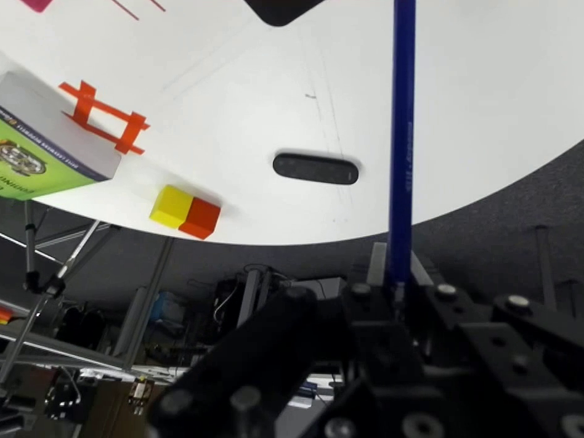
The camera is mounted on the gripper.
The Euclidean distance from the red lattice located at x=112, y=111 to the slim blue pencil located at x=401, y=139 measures 54.1 cm.
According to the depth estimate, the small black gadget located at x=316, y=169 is 59.8 cm from the camera.
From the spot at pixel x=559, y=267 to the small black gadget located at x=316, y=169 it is 215.5 cm.
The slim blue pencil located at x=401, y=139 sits 14.5 cm from the camera.
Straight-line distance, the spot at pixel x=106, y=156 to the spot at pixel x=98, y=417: 462.1 cm.
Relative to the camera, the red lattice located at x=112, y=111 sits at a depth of 59.8 cm.
